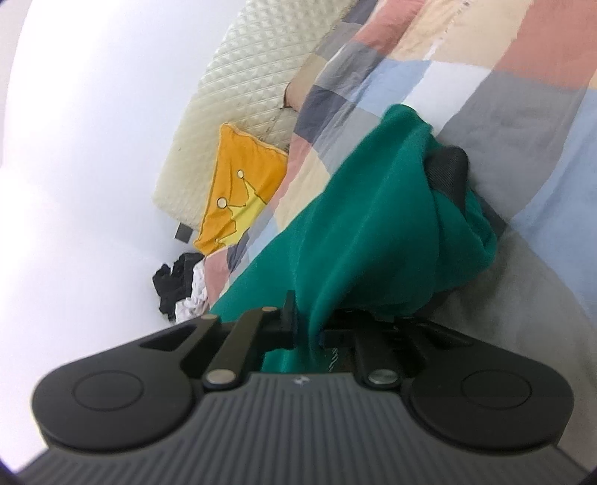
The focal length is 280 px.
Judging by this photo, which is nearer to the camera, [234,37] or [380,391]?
[380,391]

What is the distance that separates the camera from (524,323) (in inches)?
5.51

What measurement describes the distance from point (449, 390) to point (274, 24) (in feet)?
3.842

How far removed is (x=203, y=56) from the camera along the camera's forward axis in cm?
95.3

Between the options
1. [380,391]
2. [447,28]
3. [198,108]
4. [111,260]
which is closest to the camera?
[380,391]

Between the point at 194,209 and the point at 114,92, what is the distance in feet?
2.483

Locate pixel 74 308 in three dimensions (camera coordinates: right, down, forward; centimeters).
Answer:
(-121.4, 41.5, 103.1)

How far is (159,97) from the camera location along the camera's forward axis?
1.040 metres

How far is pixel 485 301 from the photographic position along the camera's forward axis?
0.585 ft

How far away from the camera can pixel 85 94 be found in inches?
37.57

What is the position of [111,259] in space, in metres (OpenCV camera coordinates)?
(-1.171, 0.177, 1.369)

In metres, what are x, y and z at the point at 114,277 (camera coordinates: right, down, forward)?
(-1.100, 0.275, 1.304)

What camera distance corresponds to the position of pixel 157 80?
994mm

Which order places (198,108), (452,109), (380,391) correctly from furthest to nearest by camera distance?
(198,108) > (452,109) > (380,391)

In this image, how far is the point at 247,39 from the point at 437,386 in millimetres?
1181

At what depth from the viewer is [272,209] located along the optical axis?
35.08 inches

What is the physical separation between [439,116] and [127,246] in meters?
1.776

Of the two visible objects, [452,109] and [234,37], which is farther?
[234,37]

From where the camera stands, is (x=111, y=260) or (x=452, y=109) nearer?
(x=452, y=109)

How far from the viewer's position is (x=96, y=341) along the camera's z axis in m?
1.009

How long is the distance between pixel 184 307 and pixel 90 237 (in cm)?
81.8

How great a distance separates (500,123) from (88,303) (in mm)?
1710

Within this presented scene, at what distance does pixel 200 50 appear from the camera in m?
0.938
